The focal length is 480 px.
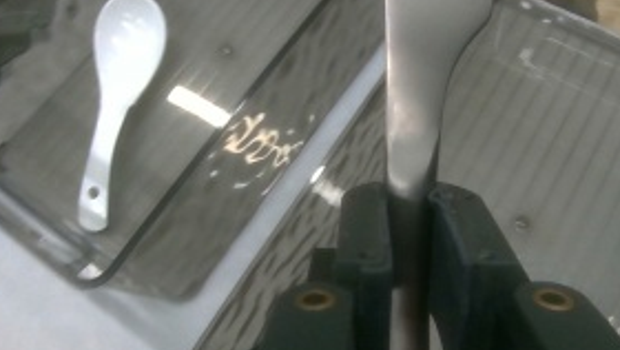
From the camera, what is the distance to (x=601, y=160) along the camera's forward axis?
233 mm

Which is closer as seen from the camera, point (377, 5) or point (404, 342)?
point (404, 342)

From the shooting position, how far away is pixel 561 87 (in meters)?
0.250

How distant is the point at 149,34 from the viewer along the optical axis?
0.281m

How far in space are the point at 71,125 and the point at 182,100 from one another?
0.066m

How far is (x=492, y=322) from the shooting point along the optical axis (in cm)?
7.0

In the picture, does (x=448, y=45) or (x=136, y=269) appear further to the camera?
(x=136, y=269)

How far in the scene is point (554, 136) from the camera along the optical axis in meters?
0.241

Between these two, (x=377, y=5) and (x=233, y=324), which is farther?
(x=377, y=5)

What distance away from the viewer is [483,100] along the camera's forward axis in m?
0.255

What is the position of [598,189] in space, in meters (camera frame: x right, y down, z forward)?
(0.146, 0.007, 0.228)

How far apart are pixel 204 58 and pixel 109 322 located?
153 mm

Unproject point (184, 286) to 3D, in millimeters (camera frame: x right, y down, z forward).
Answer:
(-58, 53, 232)

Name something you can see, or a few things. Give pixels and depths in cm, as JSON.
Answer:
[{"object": "knife", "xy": [432, 36], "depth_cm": 8.0}, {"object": "white spoon", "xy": [120, 78], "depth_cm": 28.0}]

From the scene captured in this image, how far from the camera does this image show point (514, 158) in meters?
0.241

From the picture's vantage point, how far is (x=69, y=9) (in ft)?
0.938

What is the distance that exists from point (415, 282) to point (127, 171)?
0.734ft

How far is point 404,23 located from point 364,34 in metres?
0.178
